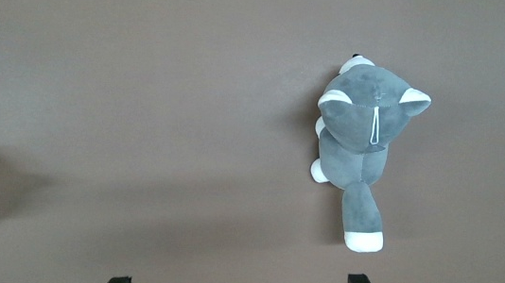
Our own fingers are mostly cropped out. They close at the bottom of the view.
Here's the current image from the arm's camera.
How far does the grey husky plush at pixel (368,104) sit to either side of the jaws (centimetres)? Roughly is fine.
Right by 14 centimetres
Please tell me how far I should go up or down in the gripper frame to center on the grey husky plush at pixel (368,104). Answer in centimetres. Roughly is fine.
Up by 8 centimetres
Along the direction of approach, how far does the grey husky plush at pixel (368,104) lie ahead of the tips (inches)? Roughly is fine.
12 inches
